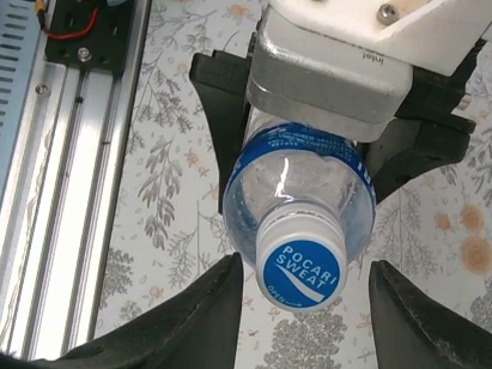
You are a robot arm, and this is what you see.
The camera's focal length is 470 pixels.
Q: Determine how far the end effector tips are from the bottle.
a) 3.9 in
b) 0.8 in
c) 1.3 in
d) 2.3 in
A: c
Q: In this picture, how far from the camera is the white cap?
a) 5.8 in
b) 3.2 in
c) 1.8 in
d) 10.4 in
A: a
